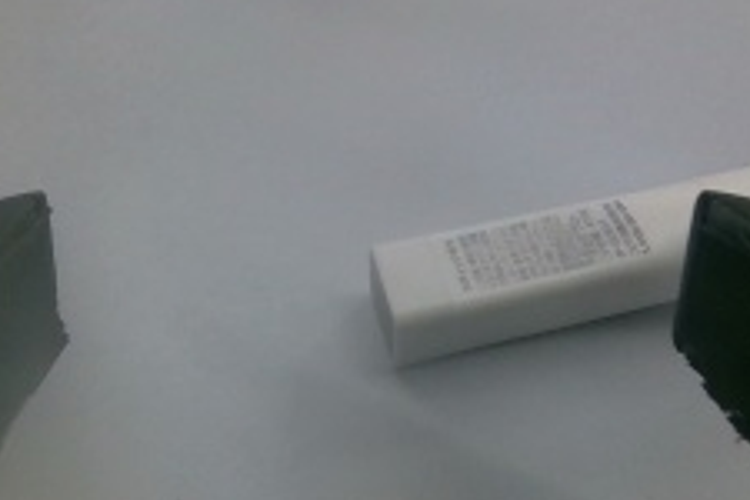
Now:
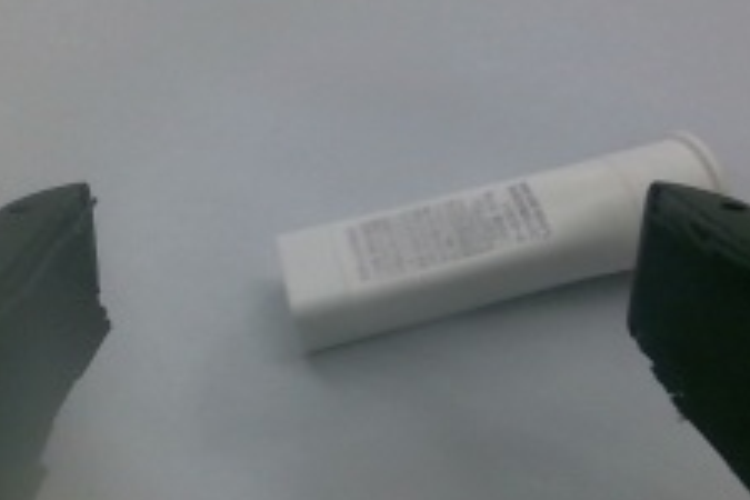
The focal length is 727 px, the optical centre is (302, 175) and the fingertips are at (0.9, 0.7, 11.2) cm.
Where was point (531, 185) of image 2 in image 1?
[626, 203]
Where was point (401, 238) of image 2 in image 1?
[500, 251]
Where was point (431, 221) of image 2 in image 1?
[529, 235]
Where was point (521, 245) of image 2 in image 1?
[621, 260]
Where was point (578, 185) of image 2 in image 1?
[672, 204]
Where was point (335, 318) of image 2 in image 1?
[437, 329]
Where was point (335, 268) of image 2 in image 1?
[435, 278]
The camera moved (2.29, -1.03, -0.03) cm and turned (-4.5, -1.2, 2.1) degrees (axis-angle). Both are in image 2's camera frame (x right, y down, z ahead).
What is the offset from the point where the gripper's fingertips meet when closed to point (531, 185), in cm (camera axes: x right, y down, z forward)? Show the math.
Same point in image 1: (626, 203)
Lens distortion: small
With the camera's turn undone = (626, 203) rotated by (4.5, 1.2, -2.1) degrees = (644, 134)
Parallax in x = 644 - 531 = 113 px
Pixels from centre = 644 - 302 = 342 px
Depth = (focal length * move right - pixels from centre * move ahead) / parallax = (727 * 2.29 - 342 * (-0.03)) / 113 = (1664.83 - (-10.26)) / 113 = 1675.09 / 113 = 14.8 cm
Right of the camera = (x - centre x) * depth / focal length = (531 - 302) * 14.8 / 727 = 4.7 cm
Down from the camera = (y - centre y) * depth / focal length = (185 - 175) * 14.8 / 727 = 0.2 cm
From the fingertips = (right, down, depth) - fingertips = (4.7, 0.2, 14.8) - (0.9, 0.7, 11.2) = (3.8, -0.5, 3.6) cm
Would closing now pinch that exact spot? no
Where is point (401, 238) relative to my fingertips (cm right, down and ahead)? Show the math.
Same point in image 1: (500, 251)
Lens distortion: small
With the camera's turn undone = (500, 251) rotated by (4.5, 1.2, -2.1) degrees = (517, 186)
Parallax in x = 517 - 401 = 116 px
Pixels from centre = 517 - 302 = 215 px
Depth = (focal length * move right - pixels from centre * move ahead) / parallax = (727 * 2.29 - 215 * (-0.03)) / 116 = (1664.83 - (-6.45)) / 116 = 1671.28 / 116 = 14.4 cm
Right of the camera = (x - centre x) * depth / focal length = (401 - 302) * 14.4 / 727 = 2.0 cm
Down from the camera = (y - centre y) * depth / focal length = (238 - 175) * 14.4 / 727 = 1.2 cm
From the fingertips = (right, down, depth) - fingertips = (2.0, 1.2, 14.4) - (0.9, 0.7, 11.2) = (1.1, 0.5, 3.2) cm
Would closing now pinch that exact spot? no
